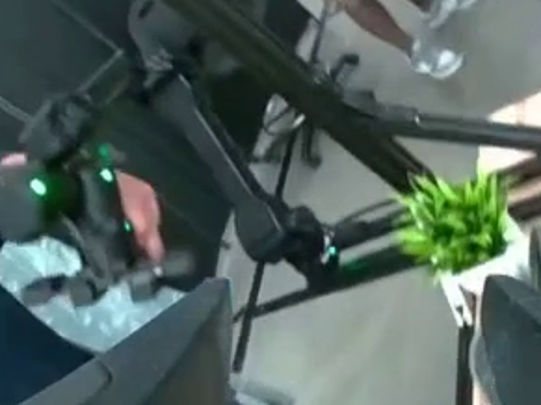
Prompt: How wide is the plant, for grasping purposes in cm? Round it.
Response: 10 centimeters

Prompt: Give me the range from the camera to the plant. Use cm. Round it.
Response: 58 centimeters

